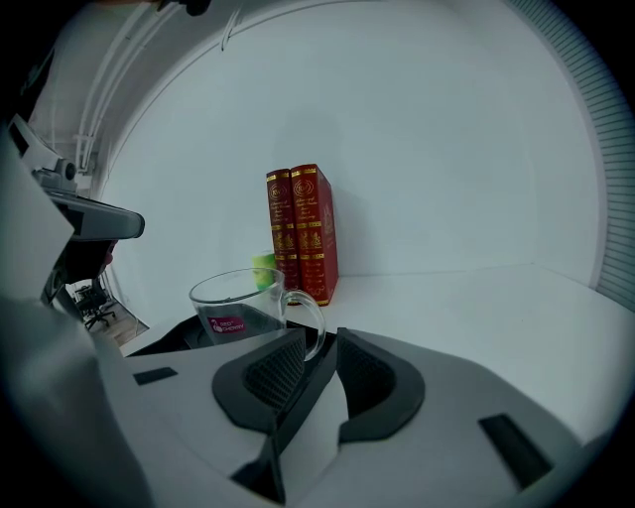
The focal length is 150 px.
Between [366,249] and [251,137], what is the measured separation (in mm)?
533

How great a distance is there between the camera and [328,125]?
0.36 m

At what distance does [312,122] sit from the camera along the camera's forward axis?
36.8cm

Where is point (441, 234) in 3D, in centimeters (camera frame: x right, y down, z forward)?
(36.6, -5.6, 36.9)

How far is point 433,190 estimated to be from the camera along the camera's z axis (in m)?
0.35

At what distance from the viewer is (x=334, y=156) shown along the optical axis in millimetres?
382

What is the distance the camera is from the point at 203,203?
502 mm

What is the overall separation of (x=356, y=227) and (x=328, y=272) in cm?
17.9

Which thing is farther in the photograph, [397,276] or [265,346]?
[397,276]

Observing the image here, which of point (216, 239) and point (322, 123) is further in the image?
point (216, 239)

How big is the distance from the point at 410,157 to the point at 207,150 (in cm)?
72.4

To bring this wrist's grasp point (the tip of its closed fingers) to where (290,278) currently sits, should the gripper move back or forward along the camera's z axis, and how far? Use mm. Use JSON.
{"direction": "forward", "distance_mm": 193}

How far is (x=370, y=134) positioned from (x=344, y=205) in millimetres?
226

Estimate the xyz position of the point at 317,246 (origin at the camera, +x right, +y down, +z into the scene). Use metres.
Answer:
(0.000, -0.013, 0.276)

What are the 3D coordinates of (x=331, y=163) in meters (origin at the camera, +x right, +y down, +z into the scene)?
(0.040, -0.258, 0.388)

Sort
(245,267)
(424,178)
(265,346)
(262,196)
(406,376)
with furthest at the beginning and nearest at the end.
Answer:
(245,267) > (262,196) > (424,178) > (265,346) > (406,376)

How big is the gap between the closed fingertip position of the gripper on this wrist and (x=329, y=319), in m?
0.16

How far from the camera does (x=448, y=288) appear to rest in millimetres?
283

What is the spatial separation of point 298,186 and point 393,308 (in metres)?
0.29

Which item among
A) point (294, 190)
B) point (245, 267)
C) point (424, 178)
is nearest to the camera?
point (294, 190)

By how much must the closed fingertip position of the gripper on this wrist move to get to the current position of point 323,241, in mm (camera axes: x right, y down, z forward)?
(19, -76, 176)

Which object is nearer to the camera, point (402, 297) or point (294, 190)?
point (294, 190)

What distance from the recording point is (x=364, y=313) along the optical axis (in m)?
0.26

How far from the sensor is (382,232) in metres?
0.41

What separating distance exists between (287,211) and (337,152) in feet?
0.86

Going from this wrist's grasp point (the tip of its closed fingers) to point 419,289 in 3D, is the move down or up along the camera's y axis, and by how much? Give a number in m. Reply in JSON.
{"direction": "down", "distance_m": 0.031}

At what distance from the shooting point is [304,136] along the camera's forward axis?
0.38m
